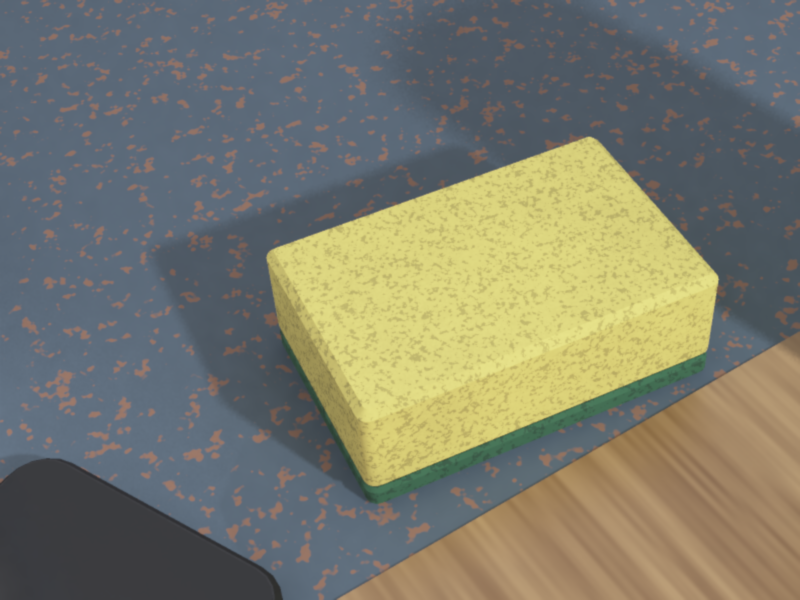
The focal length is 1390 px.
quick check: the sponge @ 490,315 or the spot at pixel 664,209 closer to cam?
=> The sponge @ 490,315 is nearer.
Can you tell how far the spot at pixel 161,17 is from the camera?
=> The depth is 46.4 centimetres.
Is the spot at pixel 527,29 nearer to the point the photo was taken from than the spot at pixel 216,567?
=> no
